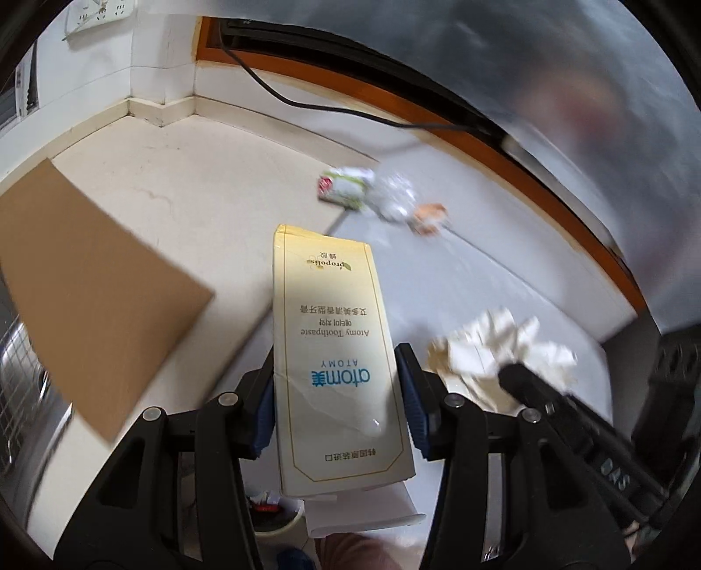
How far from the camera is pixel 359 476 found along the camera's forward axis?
0.079 meters

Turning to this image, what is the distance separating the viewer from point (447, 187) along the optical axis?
1.184ft

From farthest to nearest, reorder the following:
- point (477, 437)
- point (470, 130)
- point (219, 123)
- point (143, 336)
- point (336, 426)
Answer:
1. point (219, 123)
2. point (470, 130)
3. point (143, 336)
4. point (336, 426)
5. point (477, 437)

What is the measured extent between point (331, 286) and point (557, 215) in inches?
15.01

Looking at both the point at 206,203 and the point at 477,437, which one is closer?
the point at 477,437

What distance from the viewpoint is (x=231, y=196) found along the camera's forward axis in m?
0.327

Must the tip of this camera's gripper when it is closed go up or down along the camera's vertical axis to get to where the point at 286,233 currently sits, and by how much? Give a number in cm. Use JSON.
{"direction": "up", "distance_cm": 5.8}

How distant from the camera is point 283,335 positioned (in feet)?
0.335

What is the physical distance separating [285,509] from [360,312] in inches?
6.81

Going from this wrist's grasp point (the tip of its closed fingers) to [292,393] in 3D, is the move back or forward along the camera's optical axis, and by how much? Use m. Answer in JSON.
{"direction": "back", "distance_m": 0.040}

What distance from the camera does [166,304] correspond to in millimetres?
212

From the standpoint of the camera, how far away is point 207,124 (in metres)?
0.431

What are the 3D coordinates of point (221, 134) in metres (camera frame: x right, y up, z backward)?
(-0.233, 0.273, -0.417)

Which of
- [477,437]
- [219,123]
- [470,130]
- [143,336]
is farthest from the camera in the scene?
[219,123]

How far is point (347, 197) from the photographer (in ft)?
1.239

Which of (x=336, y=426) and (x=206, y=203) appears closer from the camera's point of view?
(x=336, y=426)

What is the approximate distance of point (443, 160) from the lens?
33.9cm

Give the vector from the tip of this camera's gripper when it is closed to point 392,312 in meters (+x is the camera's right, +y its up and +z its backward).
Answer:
(0.053, -0.001, -0.166)

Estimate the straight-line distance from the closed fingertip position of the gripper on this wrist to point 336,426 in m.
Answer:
0.046

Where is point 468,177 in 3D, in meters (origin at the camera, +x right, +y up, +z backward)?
(0.175, 0.146, -0.338)

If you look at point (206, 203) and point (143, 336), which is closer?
point (143, 336)

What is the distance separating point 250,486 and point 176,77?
679 millimetres

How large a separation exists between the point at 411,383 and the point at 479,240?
360 millimetres

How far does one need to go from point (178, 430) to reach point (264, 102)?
0.491 meters

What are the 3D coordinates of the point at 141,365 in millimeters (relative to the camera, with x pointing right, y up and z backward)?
(-172, -72, -172)

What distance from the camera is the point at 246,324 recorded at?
0.766ft

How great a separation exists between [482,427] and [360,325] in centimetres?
6.6
